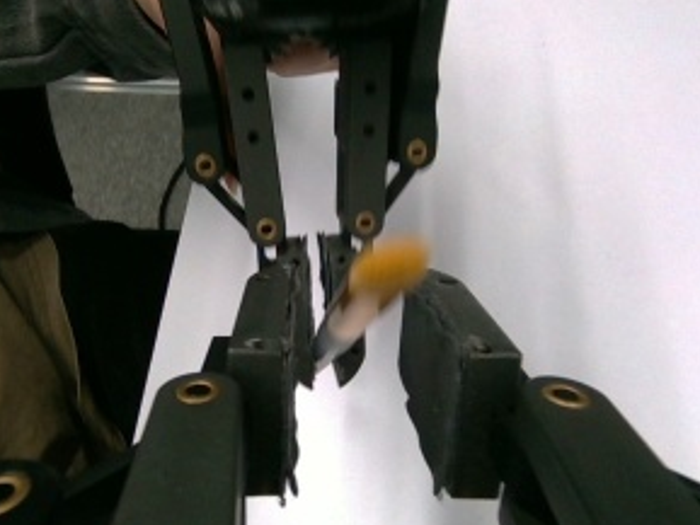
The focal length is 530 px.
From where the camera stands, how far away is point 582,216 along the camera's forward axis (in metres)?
0.286

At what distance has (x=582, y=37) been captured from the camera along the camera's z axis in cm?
34.9

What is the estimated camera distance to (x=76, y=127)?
1.164 meters

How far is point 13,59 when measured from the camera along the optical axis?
0.276m

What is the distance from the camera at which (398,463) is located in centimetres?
22.5

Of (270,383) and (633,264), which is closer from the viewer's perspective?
(270,383)

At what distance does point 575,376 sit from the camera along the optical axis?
245 millimetres

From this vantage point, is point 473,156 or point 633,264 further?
point 473,156

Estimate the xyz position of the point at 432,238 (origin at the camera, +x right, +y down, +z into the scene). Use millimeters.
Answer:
(42, -12, 279)

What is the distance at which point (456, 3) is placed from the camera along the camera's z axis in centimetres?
36.8

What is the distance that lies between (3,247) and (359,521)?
1.024 ft

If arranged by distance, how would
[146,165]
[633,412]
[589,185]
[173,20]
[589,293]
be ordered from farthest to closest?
[146,165] → [589,185] → [589,293] → [633,412] → [173,20]

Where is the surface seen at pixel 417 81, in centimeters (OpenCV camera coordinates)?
(1.8, -4.8, 14.2)

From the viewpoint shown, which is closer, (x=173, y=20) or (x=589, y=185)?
(x=173, y=20)

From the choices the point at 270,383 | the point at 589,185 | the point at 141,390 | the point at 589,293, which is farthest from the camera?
the point at 141,390

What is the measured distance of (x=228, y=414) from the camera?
6.7cm

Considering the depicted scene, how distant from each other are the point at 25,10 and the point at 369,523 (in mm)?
305

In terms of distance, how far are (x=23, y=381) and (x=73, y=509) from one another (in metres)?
0.292

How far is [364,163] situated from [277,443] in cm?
8.7

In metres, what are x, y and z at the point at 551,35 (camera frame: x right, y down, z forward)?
(0.127, -0.145, 0.350)

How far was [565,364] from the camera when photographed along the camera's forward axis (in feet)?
0.811

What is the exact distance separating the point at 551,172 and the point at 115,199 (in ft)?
3.211

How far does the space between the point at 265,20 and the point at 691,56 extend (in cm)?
31.8
